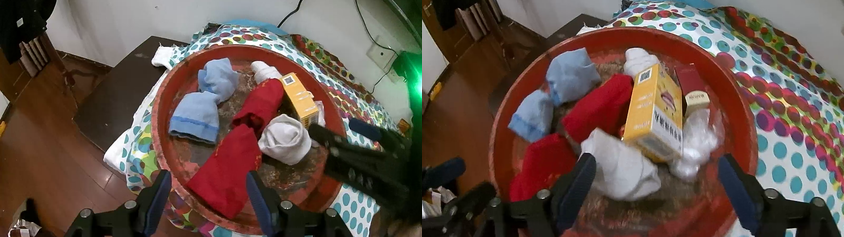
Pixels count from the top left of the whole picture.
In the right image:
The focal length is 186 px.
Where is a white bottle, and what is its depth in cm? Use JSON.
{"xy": [639, 59], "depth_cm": 23.1}
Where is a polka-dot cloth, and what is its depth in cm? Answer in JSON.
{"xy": [809, 130], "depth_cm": 21.8}
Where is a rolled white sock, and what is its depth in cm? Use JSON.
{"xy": [621, 167], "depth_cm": 13.9}
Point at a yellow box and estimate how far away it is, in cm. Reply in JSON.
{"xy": [655, 112], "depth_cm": 14.9}
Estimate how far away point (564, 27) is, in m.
0.586
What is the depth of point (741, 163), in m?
0.176
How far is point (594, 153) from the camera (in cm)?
13.6
